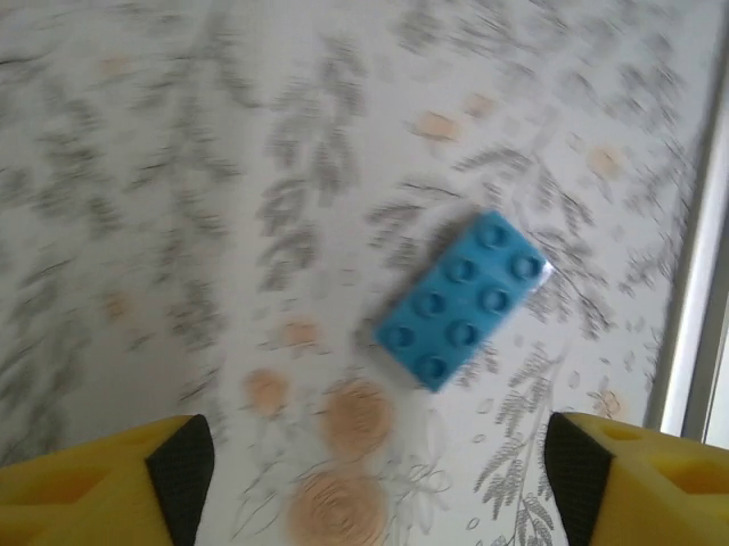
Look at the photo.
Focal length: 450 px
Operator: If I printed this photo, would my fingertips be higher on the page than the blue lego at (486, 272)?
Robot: no
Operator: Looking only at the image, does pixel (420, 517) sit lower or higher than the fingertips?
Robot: lower
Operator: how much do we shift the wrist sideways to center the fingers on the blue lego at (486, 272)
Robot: right: 1.6 inches
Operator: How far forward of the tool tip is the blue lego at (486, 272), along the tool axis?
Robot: 2.8 inches
